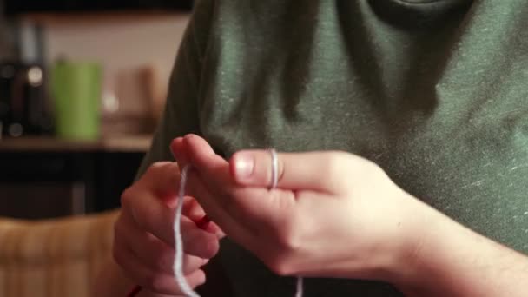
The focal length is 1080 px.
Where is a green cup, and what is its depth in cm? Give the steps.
Pixel: (76, 99)
Endpoints: (75, 62), (79, 139)
Apparent size = sqrt((79 - 75)^2 + (139 - 62)^2) = 77 px
True size ≈ 13.5 cm
Distance from the camera = focal length * true size / apparent size = 1080 * 13.5 / 77 = 189.4 cm
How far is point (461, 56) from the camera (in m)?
0.65
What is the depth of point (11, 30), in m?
2.06
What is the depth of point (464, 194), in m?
0.61
